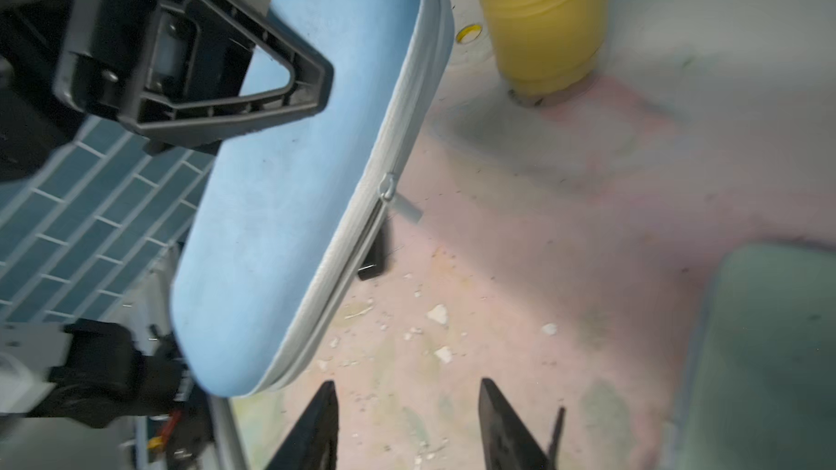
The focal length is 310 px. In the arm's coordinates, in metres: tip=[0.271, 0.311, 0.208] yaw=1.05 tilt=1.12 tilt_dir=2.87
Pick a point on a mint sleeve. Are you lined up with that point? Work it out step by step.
Mint sleeve: pixel (765, 359)
Spot straight below the gripper: (517, 422)
Offset right in the image ~ 0.149 m
Offset up in the image ~ 0.026 m
Image right, in the arm's axes = (cos(yaw), sin(yaw)) = (cos(1.05), sin(1.05)) = (0.498, 0.867)
Image up, in the arm's axes = (-sin(yaw), cos(yaw)) = (-0.867, 0.498)
Move = offset right * image right + offset up * image up = 0.149 * (0.498, 0.867) + 0.026 * (-0.867, 0.498) = (0.052, 0.142) m
Goal = tip + move = (0.271, 0.311) + (0.052, 0.142) = (0.323, 0.453) m
Distance to move = sqrt(0.052**2 + 0.142**2) = 0.151 m
Lined up (within 0.02 m)? 0.151 >= 0.02, so no
